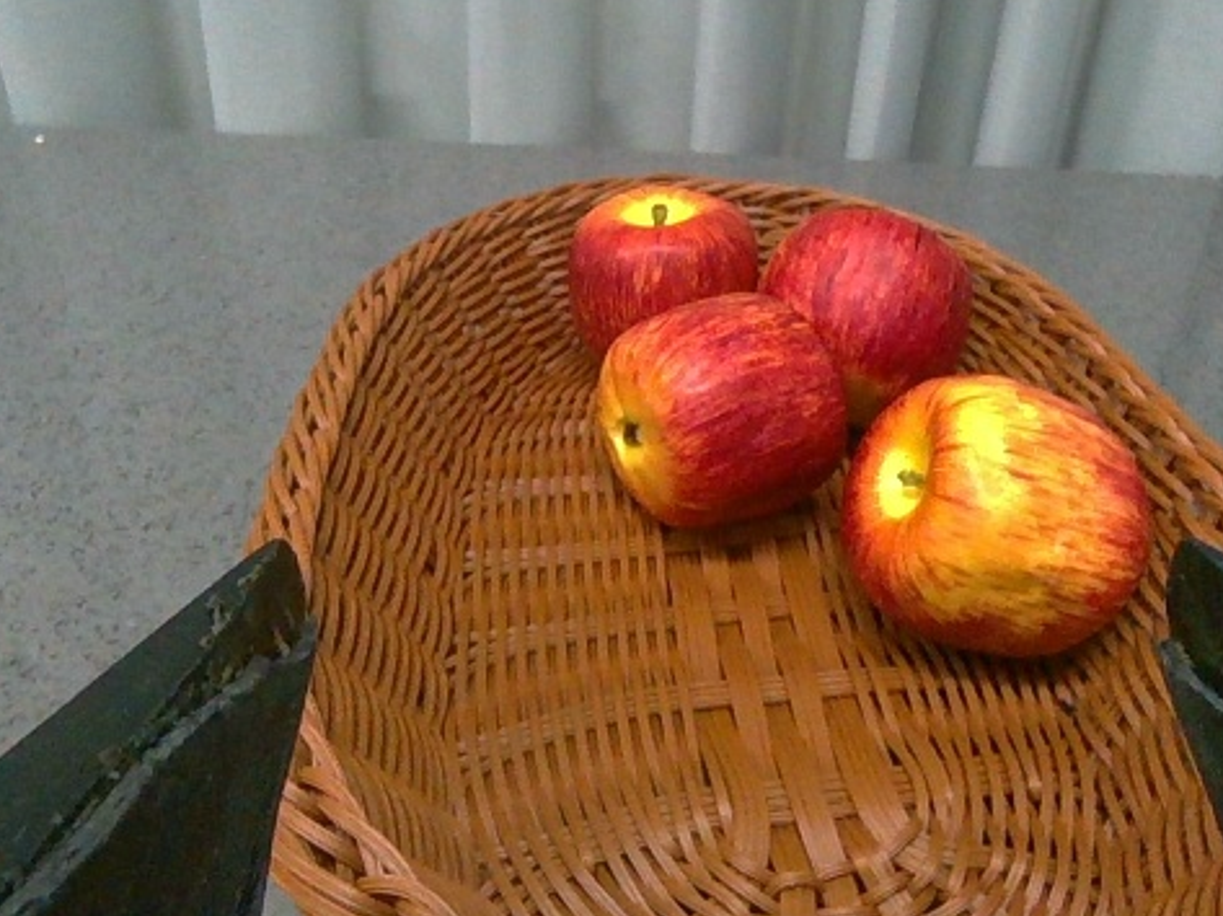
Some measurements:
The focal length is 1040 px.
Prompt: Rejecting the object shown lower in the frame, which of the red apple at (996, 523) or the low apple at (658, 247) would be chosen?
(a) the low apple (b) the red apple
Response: (a)

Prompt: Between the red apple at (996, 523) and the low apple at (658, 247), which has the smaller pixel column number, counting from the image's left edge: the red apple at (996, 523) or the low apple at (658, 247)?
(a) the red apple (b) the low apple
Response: (b)

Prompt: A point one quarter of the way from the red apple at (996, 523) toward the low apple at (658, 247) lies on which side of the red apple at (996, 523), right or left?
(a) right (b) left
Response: (b)

